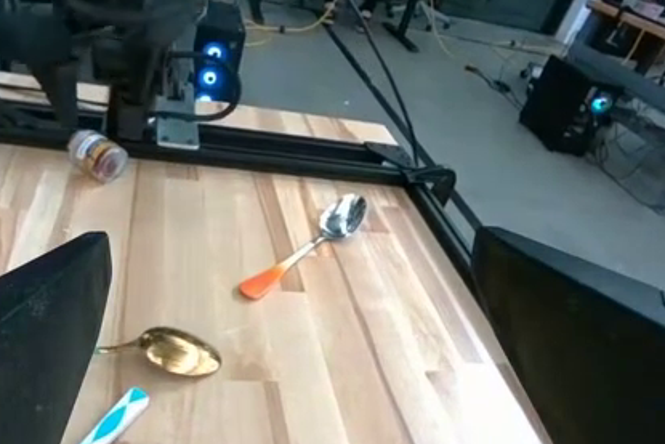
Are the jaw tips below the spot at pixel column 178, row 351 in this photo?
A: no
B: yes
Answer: A
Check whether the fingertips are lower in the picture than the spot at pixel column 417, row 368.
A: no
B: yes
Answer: A
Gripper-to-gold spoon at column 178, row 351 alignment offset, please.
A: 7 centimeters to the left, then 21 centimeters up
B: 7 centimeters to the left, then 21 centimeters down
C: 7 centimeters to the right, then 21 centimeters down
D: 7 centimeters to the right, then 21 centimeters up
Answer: B
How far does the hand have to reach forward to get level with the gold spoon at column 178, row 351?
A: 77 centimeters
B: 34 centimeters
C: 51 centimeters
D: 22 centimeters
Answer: D
